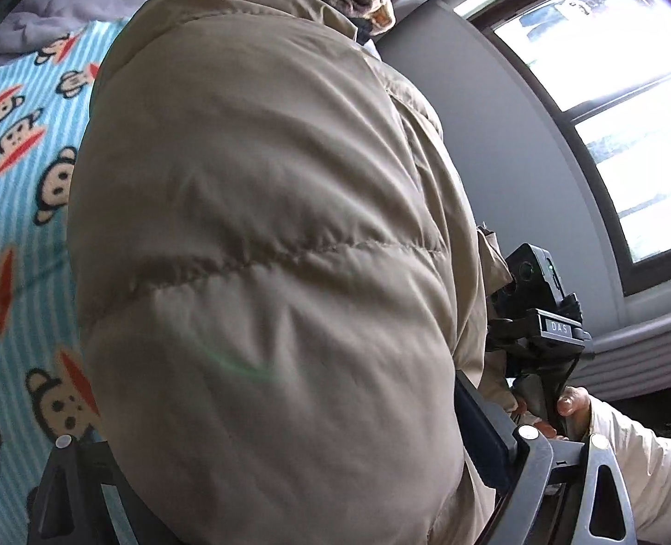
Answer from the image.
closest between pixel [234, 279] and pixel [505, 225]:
Pixel [234, 279].
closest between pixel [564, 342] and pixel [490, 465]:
Pixel [490, 465].
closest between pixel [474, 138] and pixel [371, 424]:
Pixel [371, 424].
